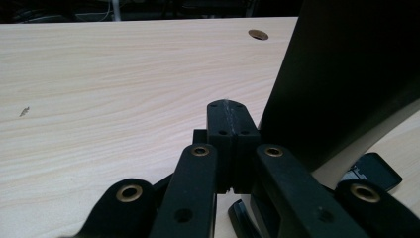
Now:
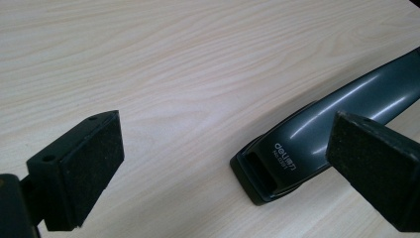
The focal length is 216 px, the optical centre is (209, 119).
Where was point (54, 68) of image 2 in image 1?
[101, 122]
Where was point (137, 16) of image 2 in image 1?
[167, 85]
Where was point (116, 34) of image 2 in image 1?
[149, 98]
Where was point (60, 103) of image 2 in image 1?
[101, 149]
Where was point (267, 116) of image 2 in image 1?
hidden
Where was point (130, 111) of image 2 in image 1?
[152, 160]
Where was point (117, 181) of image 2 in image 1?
hidden
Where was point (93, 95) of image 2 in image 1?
[126, 145]
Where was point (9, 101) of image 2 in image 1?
[65, 144]
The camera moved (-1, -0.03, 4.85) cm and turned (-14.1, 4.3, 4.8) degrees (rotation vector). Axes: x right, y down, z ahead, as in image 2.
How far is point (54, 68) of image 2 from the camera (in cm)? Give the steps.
Same point in image 1: (101, 122)
Lens distortion: small
With the camera's turn undone = (101, 122) rotated by (14.1, -4.3, -4.8) degrees = (75, 77)
Shift in x = 75 - 54 = 21 px
Pixels from centre = 75 - 209 = -134 px
Depth = (focal length × move right - pixels from centre × move ahead) / shift = (216 × (-1) - (-134) × 4.85) / 21 = (-216 - (-649.9)) / 21 = 433.9 / 21 = 20.7 cm
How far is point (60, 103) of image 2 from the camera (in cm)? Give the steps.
Same point in image 1: (101, 149)
Lens distortion: small
With the camera's turn undone = (101, 149) rotated by (14.1, -4.3, -4.8) degrees = (82, 106)
Shift in x = 82 - 60 = 22 px
Pixels from centre = 82 - 209 = -127 px
Depth = (focal length × move right - pixels from centre × move ahead) / shift = (216 × (-1) - (-127) × 4.85) / 22 = (-216 - (-615.95)) / 22 = 399.95 / 22 = 18.2 cm
